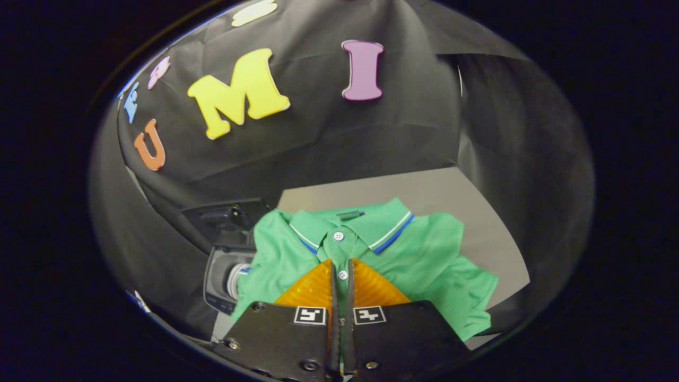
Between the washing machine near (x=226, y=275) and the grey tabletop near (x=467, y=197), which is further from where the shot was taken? the washing machine
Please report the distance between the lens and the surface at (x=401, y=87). ~451 mm
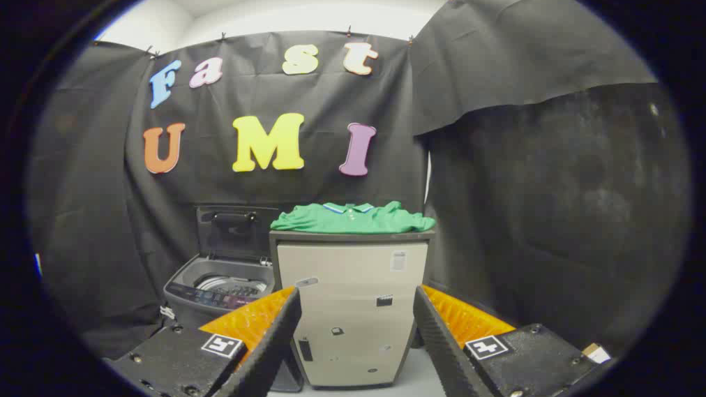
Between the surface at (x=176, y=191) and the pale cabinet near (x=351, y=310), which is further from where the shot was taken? the surface at (x=176, y=191)
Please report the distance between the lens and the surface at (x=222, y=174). ~1001 mm
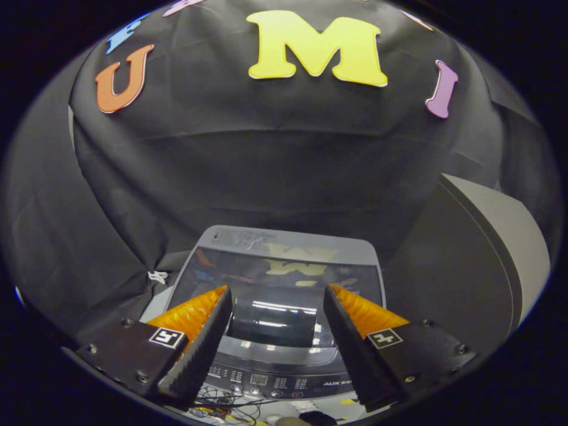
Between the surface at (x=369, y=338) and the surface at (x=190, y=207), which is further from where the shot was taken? the surface at (x=190, y=207)
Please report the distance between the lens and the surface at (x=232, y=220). ~707 mm
